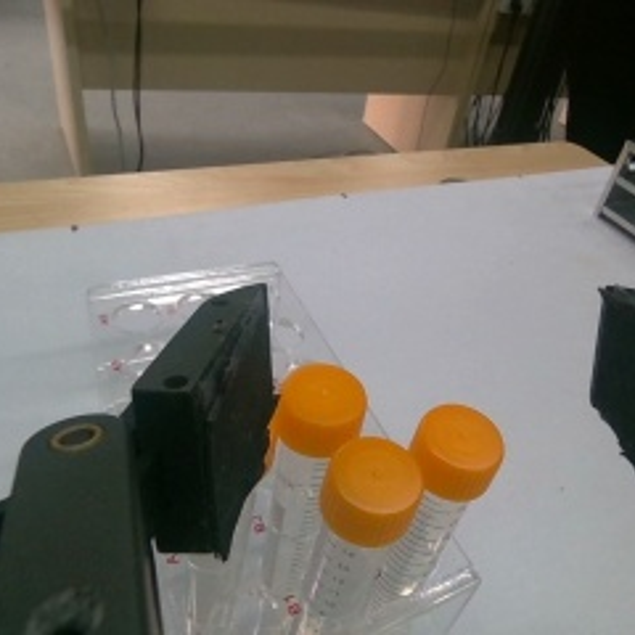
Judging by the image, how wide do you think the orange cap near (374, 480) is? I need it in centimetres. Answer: The estimated width of the orange cap near (374, 480) is 1.9 centimetres.
